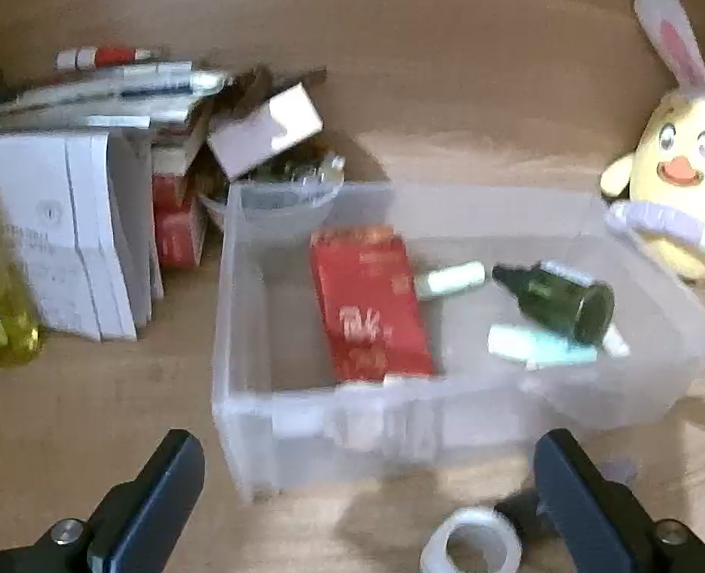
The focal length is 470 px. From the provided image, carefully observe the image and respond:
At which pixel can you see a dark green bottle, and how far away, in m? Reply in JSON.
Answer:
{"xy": [559, 300], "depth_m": 0.266}

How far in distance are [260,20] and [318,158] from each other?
4.74 inches

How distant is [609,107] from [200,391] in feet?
1.43

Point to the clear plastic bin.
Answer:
(293, 426)

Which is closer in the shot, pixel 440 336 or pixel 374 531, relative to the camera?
pixel 374 531

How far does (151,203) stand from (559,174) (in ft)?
1.23

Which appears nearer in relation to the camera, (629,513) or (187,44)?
(629,513)

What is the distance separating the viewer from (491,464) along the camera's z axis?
0.725ft

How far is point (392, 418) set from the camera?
172 mm

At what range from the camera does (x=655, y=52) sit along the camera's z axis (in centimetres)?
35.0

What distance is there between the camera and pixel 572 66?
0.36 meters

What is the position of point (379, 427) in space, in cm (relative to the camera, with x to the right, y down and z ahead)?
(1.0, 5.4, 17.5)

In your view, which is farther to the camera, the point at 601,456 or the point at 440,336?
the point at 440,336

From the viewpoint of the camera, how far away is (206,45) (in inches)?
12.45

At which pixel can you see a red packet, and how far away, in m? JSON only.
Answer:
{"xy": [370, 304], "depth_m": 0.263}

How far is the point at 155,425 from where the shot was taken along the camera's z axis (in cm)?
22.5

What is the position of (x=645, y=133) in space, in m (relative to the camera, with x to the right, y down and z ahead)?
(0.283, -0.153, 0.375)

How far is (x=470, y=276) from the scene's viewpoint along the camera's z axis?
319 mm

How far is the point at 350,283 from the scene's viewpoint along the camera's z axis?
26.6cm

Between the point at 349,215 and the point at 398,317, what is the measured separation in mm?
76
